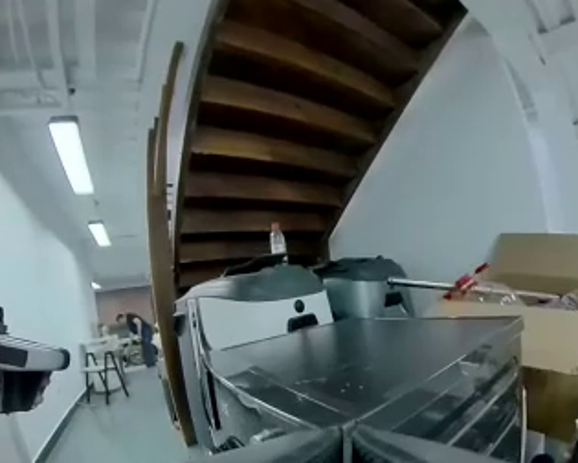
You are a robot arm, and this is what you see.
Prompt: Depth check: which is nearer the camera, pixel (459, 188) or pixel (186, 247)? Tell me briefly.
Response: That's pixel (459, 188).

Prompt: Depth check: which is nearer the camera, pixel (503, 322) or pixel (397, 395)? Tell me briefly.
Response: That's pixel (397, 395).

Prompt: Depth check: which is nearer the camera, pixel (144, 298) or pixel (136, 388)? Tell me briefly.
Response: That's pixel (136, 388).

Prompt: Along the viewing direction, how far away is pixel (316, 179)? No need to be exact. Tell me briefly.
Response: The depth is 2.1m.

